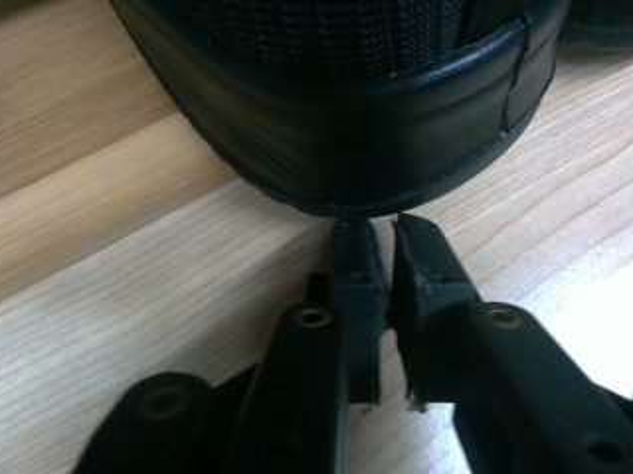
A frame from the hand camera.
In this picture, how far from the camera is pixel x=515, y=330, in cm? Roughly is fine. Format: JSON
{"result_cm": 6}
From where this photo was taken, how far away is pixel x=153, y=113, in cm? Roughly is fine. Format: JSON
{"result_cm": 12}
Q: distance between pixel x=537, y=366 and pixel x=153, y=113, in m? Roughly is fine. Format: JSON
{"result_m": 0.11}
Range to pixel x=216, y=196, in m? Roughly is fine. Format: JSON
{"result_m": 0.12}
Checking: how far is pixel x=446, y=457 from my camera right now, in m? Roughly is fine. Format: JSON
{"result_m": 0.10}
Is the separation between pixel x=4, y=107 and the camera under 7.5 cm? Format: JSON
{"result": false}
